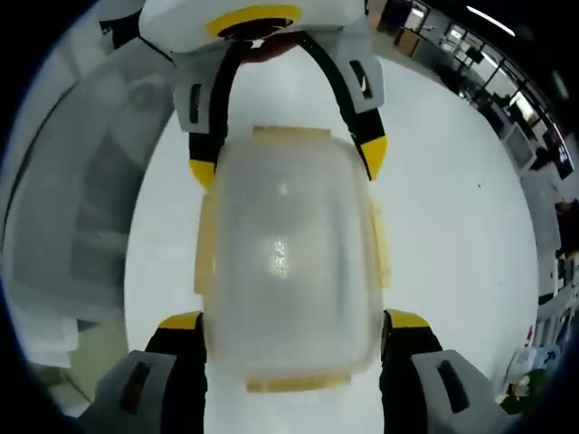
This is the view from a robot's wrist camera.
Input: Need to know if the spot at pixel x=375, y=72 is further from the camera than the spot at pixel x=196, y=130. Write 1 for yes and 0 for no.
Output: 0
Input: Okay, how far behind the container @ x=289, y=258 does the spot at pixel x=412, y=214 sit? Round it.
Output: About 0.09 m
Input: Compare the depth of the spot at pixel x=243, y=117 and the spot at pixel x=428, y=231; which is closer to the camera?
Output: The spot at pixel x=428, y=231
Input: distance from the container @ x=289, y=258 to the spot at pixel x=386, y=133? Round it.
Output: About 0.26 m
